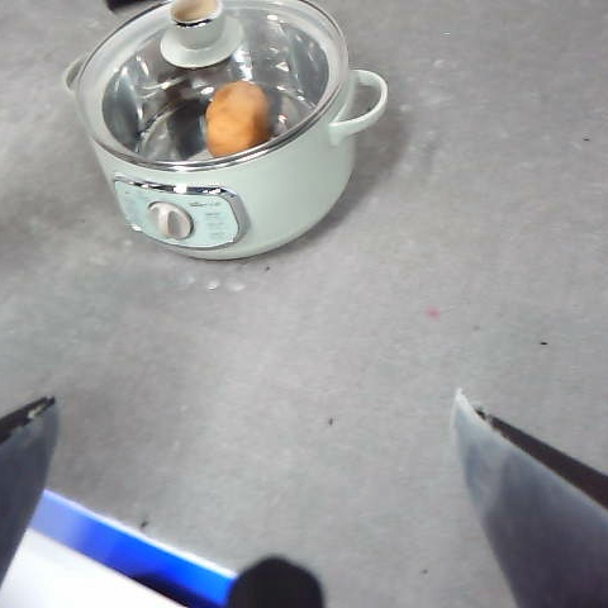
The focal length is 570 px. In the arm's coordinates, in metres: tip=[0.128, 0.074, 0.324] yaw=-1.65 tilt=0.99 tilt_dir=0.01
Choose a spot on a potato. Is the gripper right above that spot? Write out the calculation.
Potato: pixel (236, 118)
Going straight down, the gripper lands at: (318, 604)
Offset right in the image ≈ -0.055 m
Offset up in the image ≈ 0.378 m
Image right, in the arm's axes = (cos(yaw), sin(yaw)) = (cos(-1.65), sin(-1.65)) = (-0.079, -0.997)
Image up, in the arm's axes = (-sin(yaw), cos(yaw)) = (0.997, -0.079)
Move = offset right × image right + offset up × image up = -0.055 × (-0.079, -0.997) + 0.378 × (0.997, -0.079) = (0.381, 0.025) m
New position = tip + move = (0.128, 0.074) + (0.381, 0.025) = (0.509, 0.099) m
Length of the move = √(0.381² + 0.025²) = 0.382 m
Lined up (within 0.02 m)? 0.382 ≥ 0.02, so no
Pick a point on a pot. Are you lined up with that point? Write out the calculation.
Pot: pixel (231, 189)
Going straight down, the gripper lands at: (318, 604)
Offset right in the image ≈ -0.054 m
Offset up in the image ≈ 0.282 m
Image right, in the arm's axes = (cos(yaw), sin(yaw)) = (cos(-1.65), sin(-1.65)) = (-0.079, -0.997)
Image up, in the arm's axes = (-sin(yaw), cos(yaw)) = (0.997, -0.079)
Move = offset right × image right + offset up × image up = -0.054 × (-0.079, -0.997) + 0.282 × (0.997, -0.079) = (0.285, 0.032) m
New position = tip + move = (0.128, 0.074) + (0.285, 0.032) = (0.413, 0.106) m
Length of the move = √(0.285² + 0.032²) = 0.287 m
Lined up (within 0.02 m)? 0.287 ≥ 0.02, so no
